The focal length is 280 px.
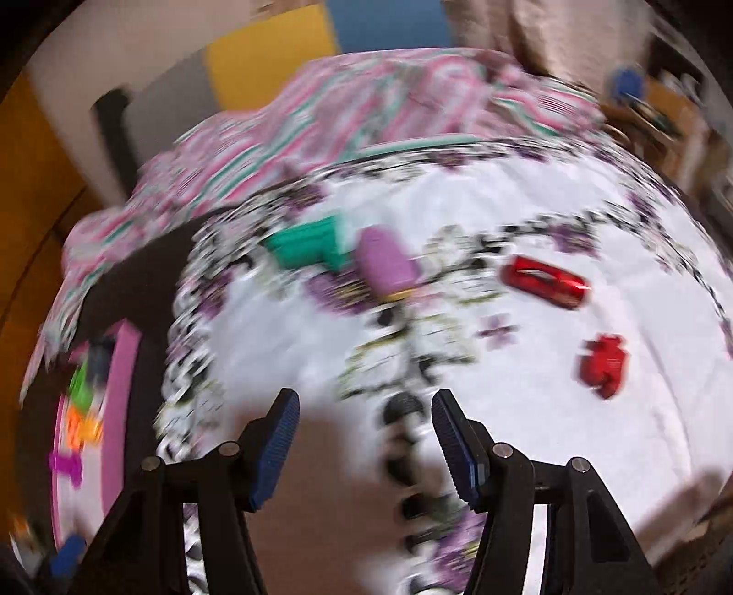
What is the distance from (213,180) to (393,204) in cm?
42.9

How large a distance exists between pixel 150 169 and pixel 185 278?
756mm

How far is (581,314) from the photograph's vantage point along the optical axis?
177mm

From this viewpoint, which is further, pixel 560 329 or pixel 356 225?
pixel 356 225

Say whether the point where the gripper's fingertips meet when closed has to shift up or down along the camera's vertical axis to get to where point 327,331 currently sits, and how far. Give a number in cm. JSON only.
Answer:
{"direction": "up", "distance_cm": 2.8}

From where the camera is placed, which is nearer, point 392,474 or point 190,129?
point 392,474

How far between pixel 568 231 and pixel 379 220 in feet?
0.66

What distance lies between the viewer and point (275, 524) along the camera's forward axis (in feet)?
0.46

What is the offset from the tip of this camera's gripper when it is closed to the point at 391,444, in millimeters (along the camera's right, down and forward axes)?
(15, 38, 28)

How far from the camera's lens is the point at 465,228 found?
24.6 cm

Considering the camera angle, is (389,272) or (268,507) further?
(389,272)

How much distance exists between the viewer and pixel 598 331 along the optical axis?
6.55 inches

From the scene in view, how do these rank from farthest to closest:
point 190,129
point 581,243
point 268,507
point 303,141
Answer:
point 190,129, point 303,141, point 581,243, point 268,507

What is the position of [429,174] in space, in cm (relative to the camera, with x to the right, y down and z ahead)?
(7.8, -17.4, 29.8)

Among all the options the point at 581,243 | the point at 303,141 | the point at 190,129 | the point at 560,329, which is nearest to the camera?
the point at 560,329

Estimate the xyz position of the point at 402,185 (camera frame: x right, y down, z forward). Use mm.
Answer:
(44, -153, 293)

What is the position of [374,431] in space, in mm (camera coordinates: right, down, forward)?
(6, 68, 164)

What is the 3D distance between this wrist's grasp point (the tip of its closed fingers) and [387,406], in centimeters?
4.7

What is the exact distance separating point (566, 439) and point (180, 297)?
373 millimetres

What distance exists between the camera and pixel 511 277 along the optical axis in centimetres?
19.7

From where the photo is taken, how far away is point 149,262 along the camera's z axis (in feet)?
1.11

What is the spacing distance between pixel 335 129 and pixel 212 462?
58.0cm

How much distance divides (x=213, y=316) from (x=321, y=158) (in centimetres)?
41.4

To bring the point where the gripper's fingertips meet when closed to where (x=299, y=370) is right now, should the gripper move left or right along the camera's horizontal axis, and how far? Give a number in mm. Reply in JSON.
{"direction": "left", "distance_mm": 47}

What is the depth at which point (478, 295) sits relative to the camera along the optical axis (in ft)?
0.67

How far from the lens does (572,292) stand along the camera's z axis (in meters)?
0.17

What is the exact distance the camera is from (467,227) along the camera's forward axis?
246 millimetres
